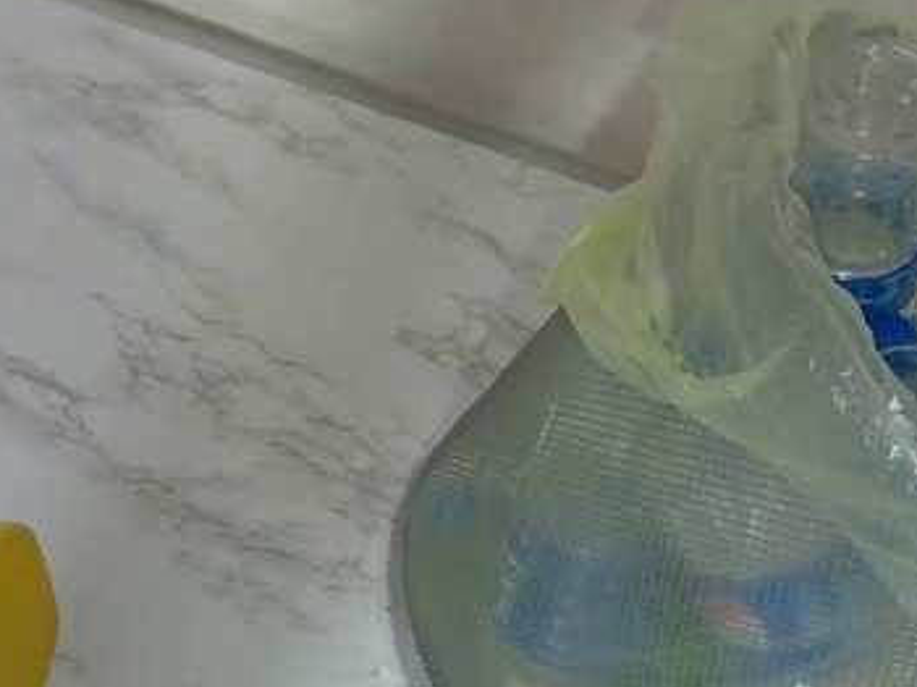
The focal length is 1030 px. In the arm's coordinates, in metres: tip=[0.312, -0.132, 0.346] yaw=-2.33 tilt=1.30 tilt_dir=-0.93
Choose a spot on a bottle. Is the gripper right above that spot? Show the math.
Bottle: at (879, 98)
Going straight down, the gripper lands: below the picture
Offset right in the picture: about 0.212 m
Offset up in the picture: about 0.288 m
Picture right, in the arm's axes = (cos(yaw), sin(yaw)) = (cos(-2.33), sin(-2.33)) = (-0.688, -0.725)
Picture up, in the arm's axes = (-sin(yaw), cos(yaw)) = (0.725, -0.688)
Move = offset right * picture right + offset up * picture up = 0.212 * (-0.688, -0.725) + 0.288 * (0.725, -0.688) = (0.063, -0.352) m
Goal = tip + move = (0.312, -0.132) + (0.063, -0.352) = (0.375, -0.484) m
Distance to move = sqrt(0.063^2 + (-0.352)^2) = 0.358 m
Lined up (within 0.02 m)? 0.358 >= 0.02, so no
